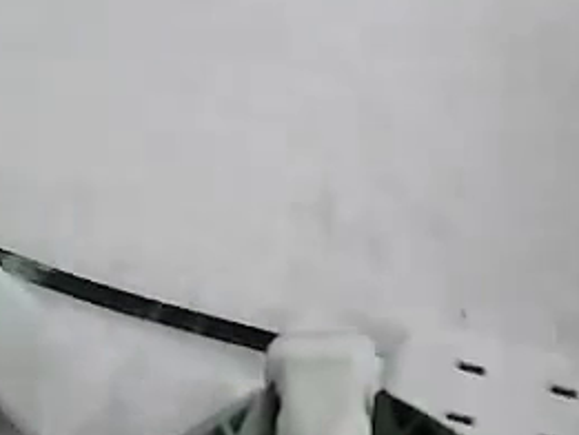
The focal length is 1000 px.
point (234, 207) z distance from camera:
25.7 centimetres
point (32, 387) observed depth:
24.1 centimetres
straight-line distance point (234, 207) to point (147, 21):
5.9 centimetres
